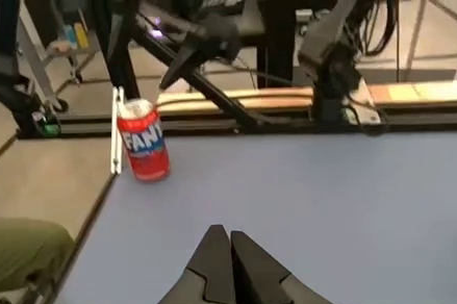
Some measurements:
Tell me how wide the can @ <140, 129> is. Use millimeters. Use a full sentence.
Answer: The estimated width of the can @ <140, 129> is 60 millimeters.
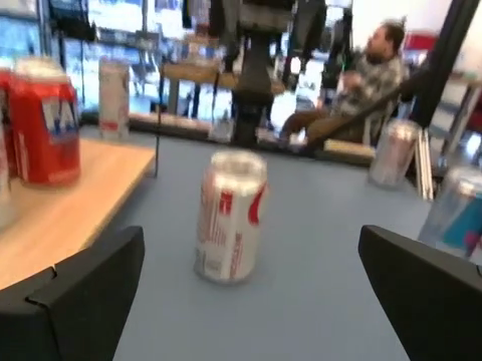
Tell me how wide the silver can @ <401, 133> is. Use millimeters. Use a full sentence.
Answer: The estimated width of the silver can @ <401, 133> is 70 millimeters.
